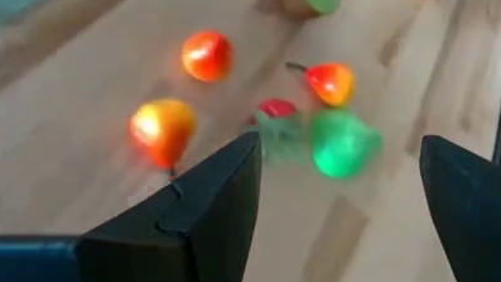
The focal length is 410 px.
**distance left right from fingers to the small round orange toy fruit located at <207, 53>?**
64 millimetres left or so.

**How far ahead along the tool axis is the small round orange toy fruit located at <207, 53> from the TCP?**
The small round orange toy fruit located at <207, 53> is 129 millimetres ahead.

